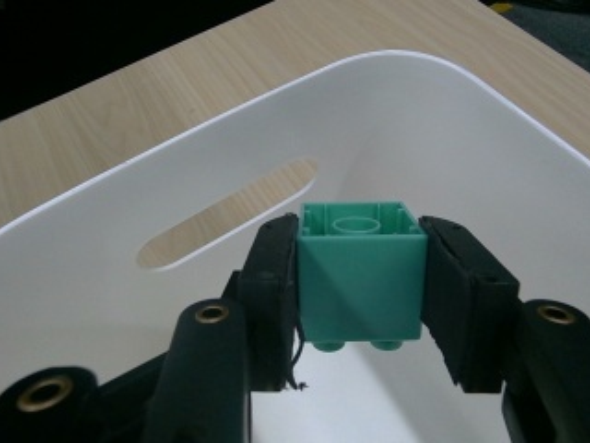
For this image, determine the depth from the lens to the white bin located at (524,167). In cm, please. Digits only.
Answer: 12.9
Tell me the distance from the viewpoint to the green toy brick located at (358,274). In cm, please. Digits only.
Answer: 9.1
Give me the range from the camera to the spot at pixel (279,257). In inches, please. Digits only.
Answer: 3.2
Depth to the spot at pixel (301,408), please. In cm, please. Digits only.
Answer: 21.8
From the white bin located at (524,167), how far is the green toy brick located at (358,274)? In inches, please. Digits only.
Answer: 3.1
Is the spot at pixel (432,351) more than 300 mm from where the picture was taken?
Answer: no
